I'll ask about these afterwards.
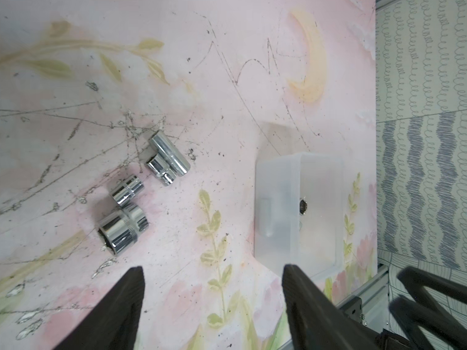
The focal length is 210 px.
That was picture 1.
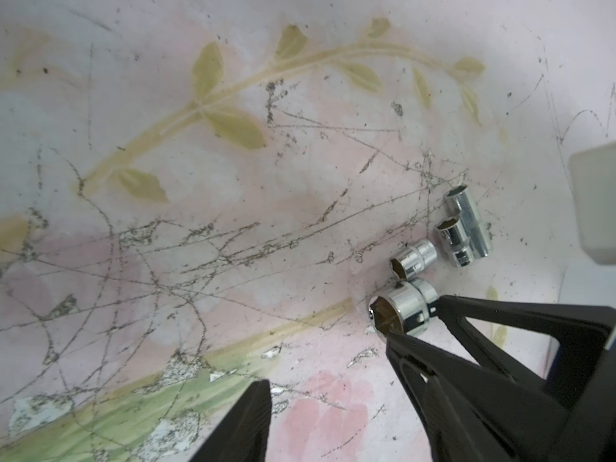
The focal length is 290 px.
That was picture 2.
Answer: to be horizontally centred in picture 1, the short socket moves right.
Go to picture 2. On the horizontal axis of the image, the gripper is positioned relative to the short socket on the left.
